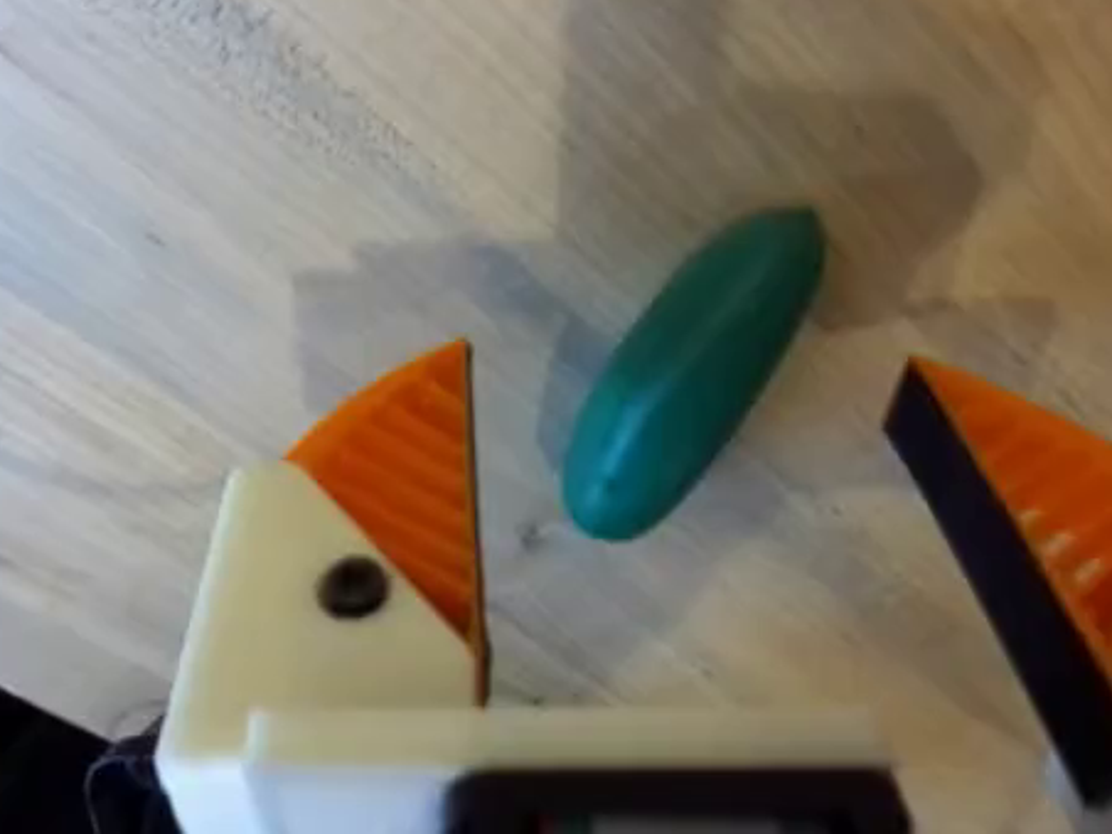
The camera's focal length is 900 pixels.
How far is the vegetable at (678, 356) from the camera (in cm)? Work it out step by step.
Physical span ≈ 3.2 cm
Endpoints: (634, 323), (748, 409)
Span in the image = √((748 - 634)² + (409 - 323)²) = 143 px
Depth = focal length · physical span / span in the image = 900 · 3.2 / 143 = 20.1 cm
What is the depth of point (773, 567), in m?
0.246
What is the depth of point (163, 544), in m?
0.252
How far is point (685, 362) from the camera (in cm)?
19.6
